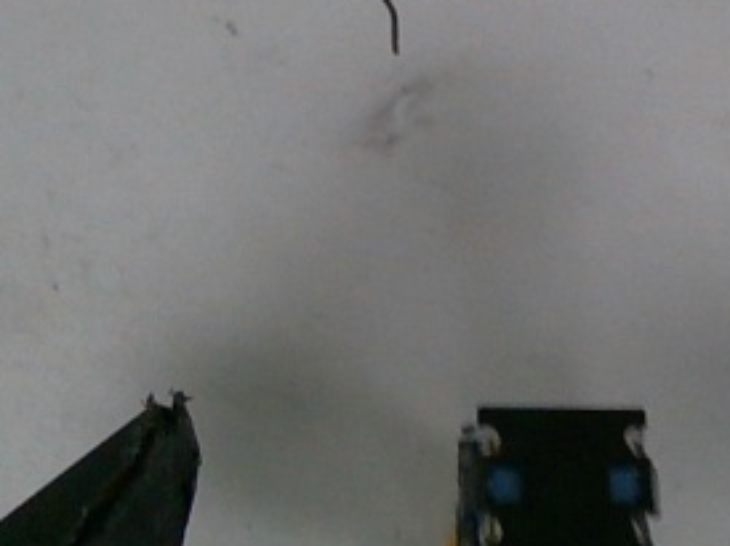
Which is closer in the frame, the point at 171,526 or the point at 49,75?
the point at 171,526

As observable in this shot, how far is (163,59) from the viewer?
0.331 meters

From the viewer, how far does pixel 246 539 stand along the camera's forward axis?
0.265 meters

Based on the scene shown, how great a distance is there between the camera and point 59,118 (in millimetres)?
322

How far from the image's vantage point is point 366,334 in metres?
0.288

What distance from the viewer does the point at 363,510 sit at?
266 millimetres

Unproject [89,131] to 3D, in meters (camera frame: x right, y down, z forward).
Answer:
(-0.079, -0.042, 0.320)

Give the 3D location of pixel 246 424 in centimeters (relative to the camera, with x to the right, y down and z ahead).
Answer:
(-2.9, 3.8, 27.8)

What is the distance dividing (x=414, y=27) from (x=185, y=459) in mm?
250

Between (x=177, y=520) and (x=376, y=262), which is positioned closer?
(x=177, y=520)

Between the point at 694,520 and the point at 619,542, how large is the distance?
0.283ft

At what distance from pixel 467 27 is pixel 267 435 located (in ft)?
0.468

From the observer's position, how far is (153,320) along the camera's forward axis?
0.957ft

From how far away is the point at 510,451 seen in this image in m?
0.193

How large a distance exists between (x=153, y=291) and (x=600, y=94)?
0.144 meters

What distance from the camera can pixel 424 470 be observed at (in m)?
0.270

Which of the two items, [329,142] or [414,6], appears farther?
[414,6]

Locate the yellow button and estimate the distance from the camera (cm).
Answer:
(560, 518), 18.8 cm
